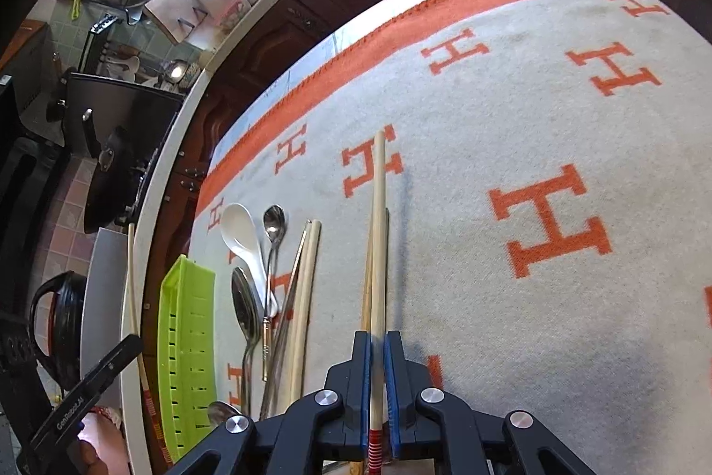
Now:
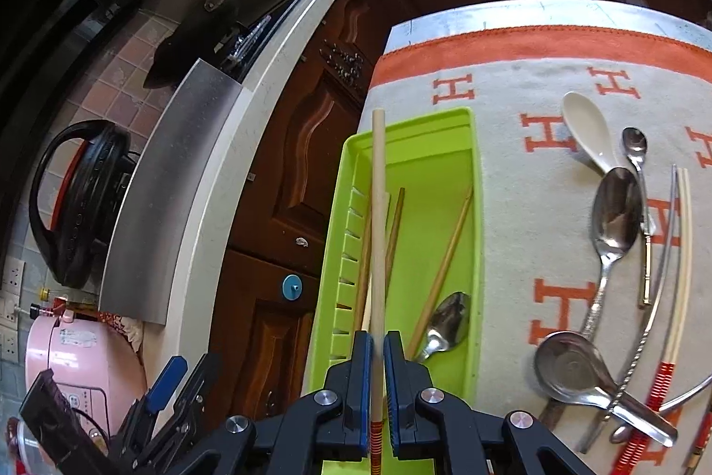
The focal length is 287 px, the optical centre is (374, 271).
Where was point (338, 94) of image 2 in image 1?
hidden
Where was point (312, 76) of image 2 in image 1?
[179, 209]
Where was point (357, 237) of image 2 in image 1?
[179, 344]
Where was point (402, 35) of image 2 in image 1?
[215, 157]
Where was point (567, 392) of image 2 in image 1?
hidden
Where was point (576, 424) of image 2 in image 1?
hidden
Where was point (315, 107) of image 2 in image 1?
[187, 234]
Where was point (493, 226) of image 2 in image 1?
[215, 329]
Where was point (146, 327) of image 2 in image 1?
[121, 412]
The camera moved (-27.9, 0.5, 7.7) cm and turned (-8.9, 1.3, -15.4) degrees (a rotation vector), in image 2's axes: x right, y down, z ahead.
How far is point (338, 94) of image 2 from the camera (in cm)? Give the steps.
Match in image 1: hidden, so can't triangulate
Depth by eye ≈ 46.2 cm
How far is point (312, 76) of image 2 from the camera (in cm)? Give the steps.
Match in image 1: (179, 209)
Lens distortion: too large to triangulate
Depth by eye ≈ 39.9 cm
